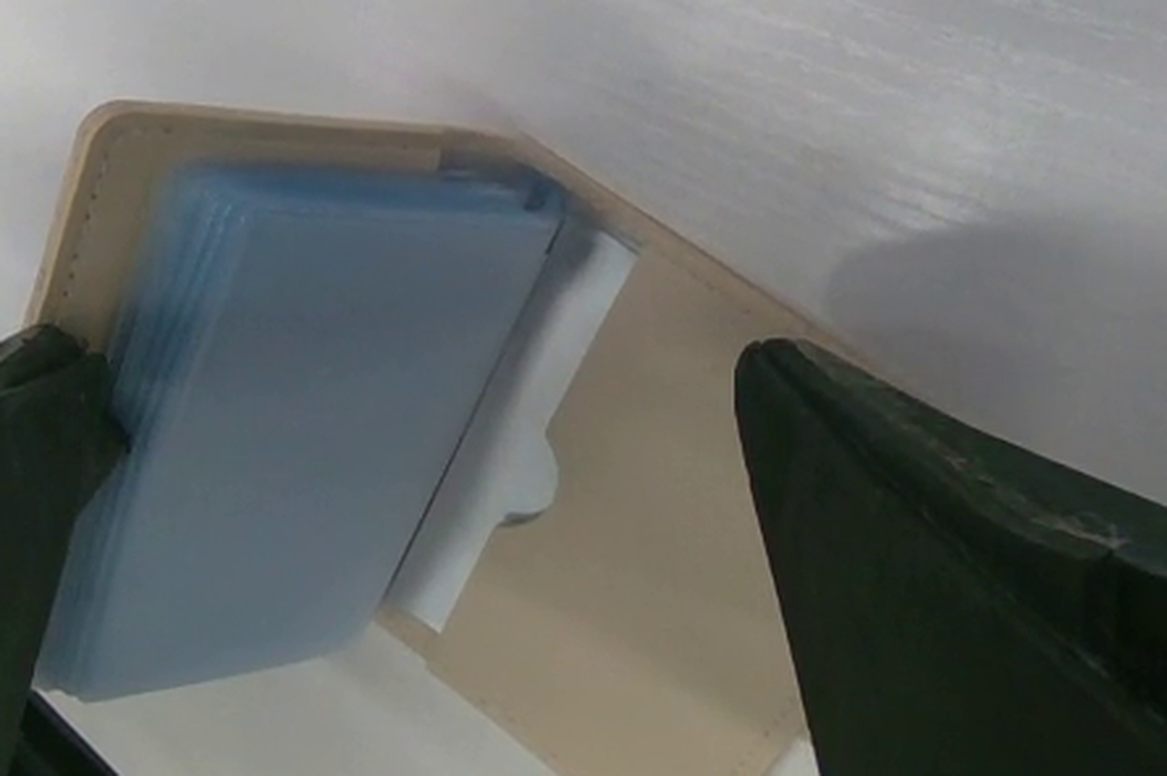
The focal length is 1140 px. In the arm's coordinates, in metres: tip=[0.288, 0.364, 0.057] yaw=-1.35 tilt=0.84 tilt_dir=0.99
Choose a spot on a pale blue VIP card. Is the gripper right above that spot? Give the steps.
Pale blue VIP card: pixel (336, 279)
Spot straight below the gripper: (590, 264)
Gap right in the image ≈ -0.015 m
Gap up in the image ≈ 0.006 m
Image right, in the arm's axes = (cos(yaw), sin(yaw)) = (cos(-1.35), sin(-1.35)) = (0.219, -0.976)
Image up, in the arm's axes = (-sin(yaw), cos(yaw)) = (0.976, 0.219)
Move = gap right × image right + gap up × image up = -0.015 × (0.219, -0.976) + 0.006 × (0.976, 0.219) = (0.003, 0.016) m
New position = tip + move = (0.288, 0.364) + (0.003, 0.016) = (0.291, 0.380) m
Distance to move = √(0.003² + 0.016²) = 0.016 m
Lined up (within 0.02 m)? 0.016 < 0.02, so yes
